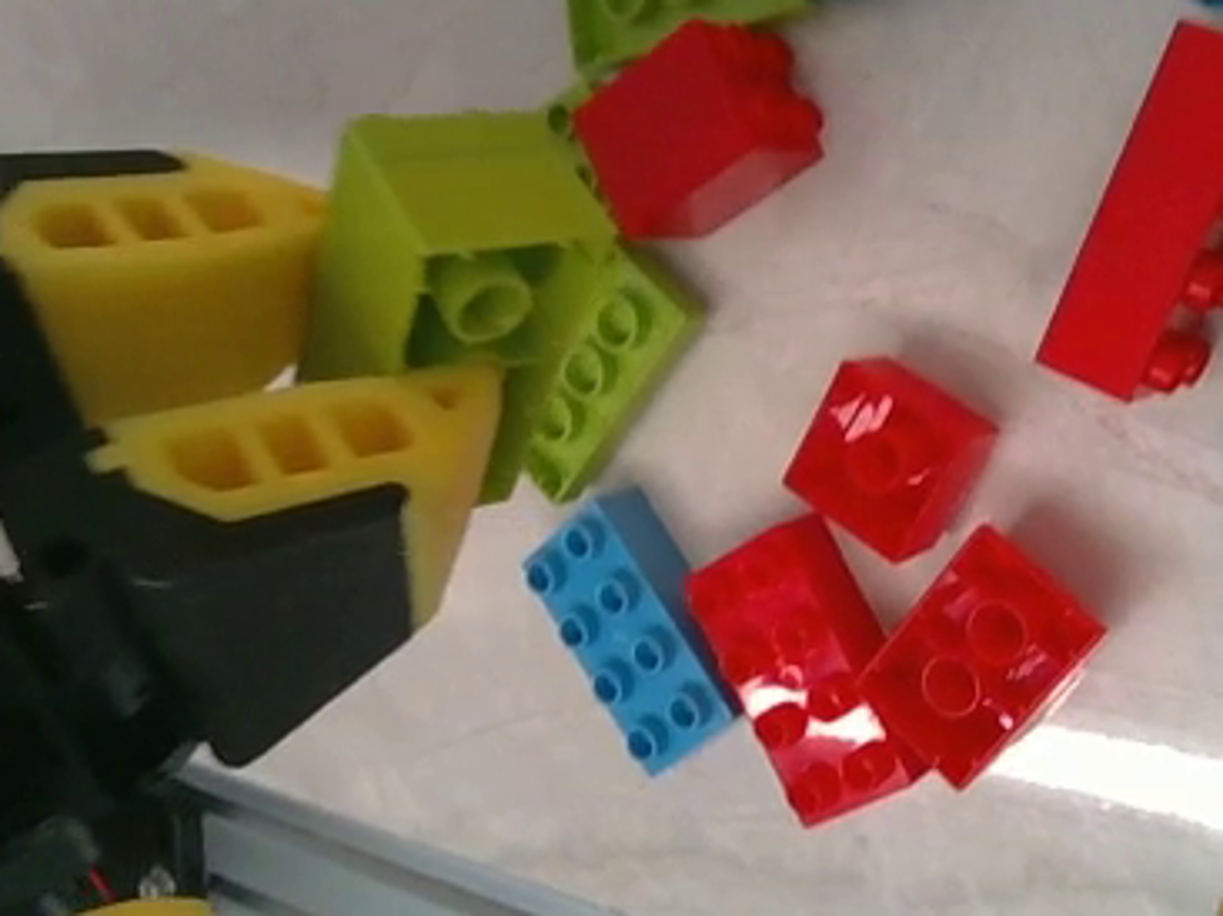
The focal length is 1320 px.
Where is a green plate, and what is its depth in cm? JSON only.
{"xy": [609, 369], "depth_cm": 32.1}
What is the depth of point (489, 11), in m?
0.34
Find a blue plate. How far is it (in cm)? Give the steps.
Location: (629, 630)
Opposite edges: (573, 515), (710, 741)
Span in the image = sqrt((710 - 573)^2 + (741 - 515)^2) = 264 px
Actual span ≈ 6.3 cm
Depth = focal length * actual span / span in the image = 1320 * 6.3 / 264 = 31.5 cm
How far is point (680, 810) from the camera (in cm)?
34.0
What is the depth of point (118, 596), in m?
0.16
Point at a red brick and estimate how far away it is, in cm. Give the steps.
Location: (700, 128)
Opposite edges: (648, 52), (750, 205)
Span in the image = sqrt((750 - 648)^2 + (205 - 52)^2) = 184 px
Actual span ≈ 4.0 cm
Depth = focal length * actual span / span in the image = 1320 * 4.0 / 184 = 28.7 cm
